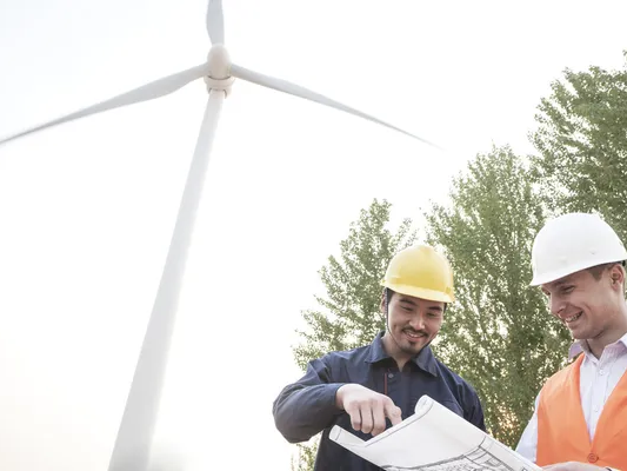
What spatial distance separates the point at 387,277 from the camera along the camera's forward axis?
3.61 metres

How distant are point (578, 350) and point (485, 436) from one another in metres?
1.94

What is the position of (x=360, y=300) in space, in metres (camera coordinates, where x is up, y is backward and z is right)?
(-1.86, -17.14, 1.34)

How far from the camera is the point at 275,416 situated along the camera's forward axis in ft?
9.41

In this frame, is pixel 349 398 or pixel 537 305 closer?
pixel 349 398

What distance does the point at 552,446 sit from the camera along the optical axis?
2859mm

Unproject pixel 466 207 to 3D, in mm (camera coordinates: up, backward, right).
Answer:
(734, -16043, 4069)

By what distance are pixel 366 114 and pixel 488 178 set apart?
746cm

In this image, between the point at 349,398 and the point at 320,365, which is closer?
the point at 349,398

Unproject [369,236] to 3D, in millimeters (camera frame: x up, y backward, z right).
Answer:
(-19, -18380, 1724)

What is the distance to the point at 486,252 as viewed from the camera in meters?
14.8

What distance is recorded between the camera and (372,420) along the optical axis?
7.13 feet

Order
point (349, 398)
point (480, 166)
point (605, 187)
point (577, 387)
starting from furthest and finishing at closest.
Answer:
point (480, 166)
point (605, 187)
point (577, 387)
point (349, 398)

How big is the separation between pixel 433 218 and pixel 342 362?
1367cm

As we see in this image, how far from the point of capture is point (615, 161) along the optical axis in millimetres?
13386

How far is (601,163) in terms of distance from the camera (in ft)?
44.4

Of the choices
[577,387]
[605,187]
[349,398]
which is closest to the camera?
[349,398]

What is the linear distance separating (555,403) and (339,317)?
14723 millimetres

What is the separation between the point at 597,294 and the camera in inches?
119

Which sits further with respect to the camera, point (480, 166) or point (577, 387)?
point (480, 166)

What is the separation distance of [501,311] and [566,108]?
5.41 meters

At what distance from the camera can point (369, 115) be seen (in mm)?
9846

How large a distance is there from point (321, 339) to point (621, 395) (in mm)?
15426
